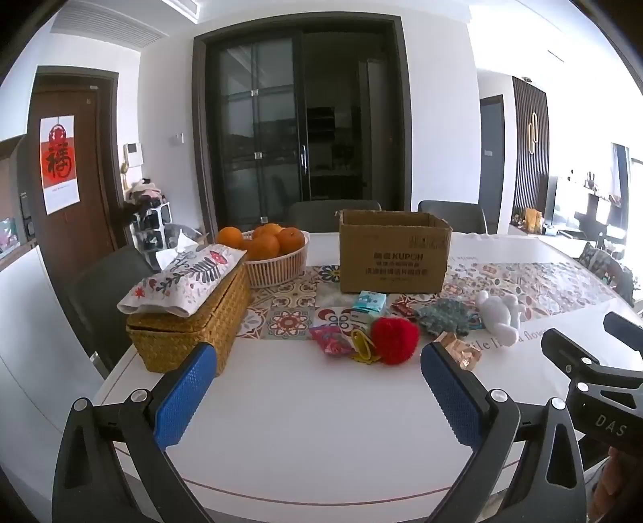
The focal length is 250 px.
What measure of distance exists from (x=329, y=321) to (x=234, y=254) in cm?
22.2

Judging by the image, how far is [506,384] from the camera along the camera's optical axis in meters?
0.27

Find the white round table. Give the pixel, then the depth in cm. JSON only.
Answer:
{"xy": [305, 422], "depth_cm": 27.2}

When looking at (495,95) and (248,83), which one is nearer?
(248,83)

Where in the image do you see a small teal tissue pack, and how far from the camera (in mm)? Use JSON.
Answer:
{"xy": [368, 305], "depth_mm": 449}

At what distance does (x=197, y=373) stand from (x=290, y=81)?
1937 millimetres

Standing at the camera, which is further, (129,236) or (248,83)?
(129,236)

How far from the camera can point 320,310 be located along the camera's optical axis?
490 millimetres

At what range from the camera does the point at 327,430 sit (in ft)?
0.85

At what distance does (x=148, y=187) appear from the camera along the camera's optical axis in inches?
60.95

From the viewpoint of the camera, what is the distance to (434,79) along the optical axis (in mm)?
1217

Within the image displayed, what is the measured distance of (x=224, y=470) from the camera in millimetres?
202

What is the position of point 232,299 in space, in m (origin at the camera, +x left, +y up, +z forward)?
(0.152, -0.046, 0.417)

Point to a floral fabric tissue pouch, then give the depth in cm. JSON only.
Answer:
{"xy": [183, 281], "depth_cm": 30.6}

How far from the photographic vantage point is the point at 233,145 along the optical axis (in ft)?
5.30

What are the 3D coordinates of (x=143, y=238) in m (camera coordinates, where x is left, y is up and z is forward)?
(1.416, 0.285, 1.618)

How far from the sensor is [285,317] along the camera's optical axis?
47.7 centimetres

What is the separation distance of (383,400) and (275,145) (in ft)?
5.82

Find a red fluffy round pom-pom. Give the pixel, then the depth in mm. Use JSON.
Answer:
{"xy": [395, 340], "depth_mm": 335}

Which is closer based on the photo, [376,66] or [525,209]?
[376,66]

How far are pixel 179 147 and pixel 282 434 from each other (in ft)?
6.59

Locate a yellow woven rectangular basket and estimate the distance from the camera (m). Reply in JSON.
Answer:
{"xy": [188, 326], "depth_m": 0.303}

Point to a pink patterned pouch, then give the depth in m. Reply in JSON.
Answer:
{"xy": [331, 340], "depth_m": 0.370}
